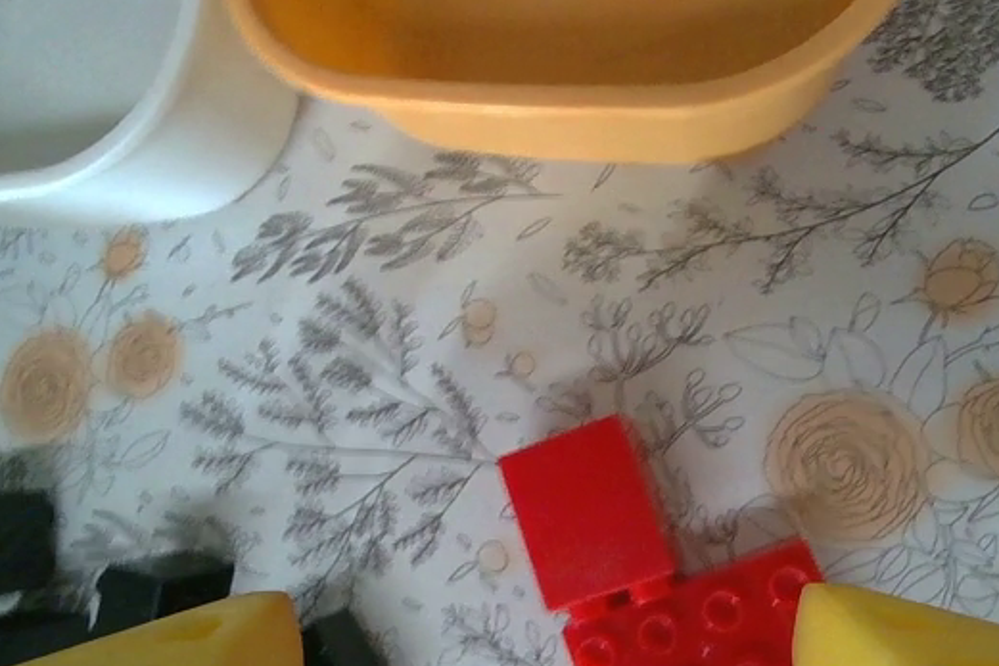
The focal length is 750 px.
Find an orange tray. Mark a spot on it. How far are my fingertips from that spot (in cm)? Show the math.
Where the fingertips would meet: at (548, 626), depth ≈ 9.3 cm
Orange tray: at (591, 95), depth ≈ 15.1 cm
Forward = object depth - fingertip depth = 15.1 - 9.3 = 5.8 cm
Right of the fingertips ≈ 1.0 cm
Down from the fingertips ≈ -8.5 cm
Total distance = √(forward² + right² + down²) = √(5.8² + 1.0² + (-8.5)²) = 10.3 cm
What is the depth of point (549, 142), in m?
0.19
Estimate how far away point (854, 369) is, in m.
0.19
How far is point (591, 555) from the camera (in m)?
0.17
